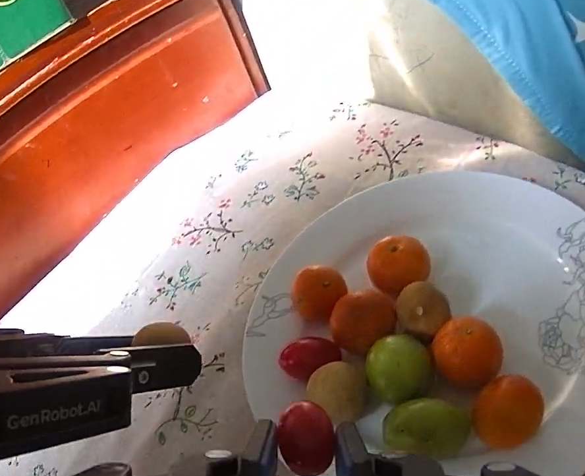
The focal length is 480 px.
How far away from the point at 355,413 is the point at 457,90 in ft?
0.762

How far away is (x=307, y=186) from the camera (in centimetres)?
34.8

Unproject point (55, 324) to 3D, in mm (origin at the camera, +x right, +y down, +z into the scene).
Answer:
(-184, 61, 344)

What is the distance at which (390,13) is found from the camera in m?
0.318

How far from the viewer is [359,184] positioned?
331mm

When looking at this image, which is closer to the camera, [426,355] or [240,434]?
[426,355]

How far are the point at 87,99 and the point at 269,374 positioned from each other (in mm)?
284

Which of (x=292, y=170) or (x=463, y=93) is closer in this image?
(x=463, y=93)

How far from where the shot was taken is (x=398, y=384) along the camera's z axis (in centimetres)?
19.4

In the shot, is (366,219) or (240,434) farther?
(366,219)

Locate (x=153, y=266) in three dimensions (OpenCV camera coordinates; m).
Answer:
(-0.102, 0.019, 0.351)

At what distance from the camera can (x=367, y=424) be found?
20.5cm

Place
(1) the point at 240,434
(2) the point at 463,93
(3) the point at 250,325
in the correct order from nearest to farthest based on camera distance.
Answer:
(1) the point at 240,434 → (3) the point at 250,325 → (2) the point at 463,93

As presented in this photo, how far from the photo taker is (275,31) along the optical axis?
1.428 ft

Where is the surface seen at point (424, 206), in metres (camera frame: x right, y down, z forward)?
(0.077, -0.020, 0.283)

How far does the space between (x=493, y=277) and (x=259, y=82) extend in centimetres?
33.2

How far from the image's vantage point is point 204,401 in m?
0.252

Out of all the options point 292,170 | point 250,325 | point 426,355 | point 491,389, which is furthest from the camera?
point 292,170

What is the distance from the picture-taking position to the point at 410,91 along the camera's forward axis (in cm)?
35.6

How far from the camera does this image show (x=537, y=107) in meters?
0.269

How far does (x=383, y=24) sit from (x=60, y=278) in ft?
1.069

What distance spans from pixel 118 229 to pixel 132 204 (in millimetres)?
29

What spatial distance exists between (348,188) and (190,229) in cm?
12.1
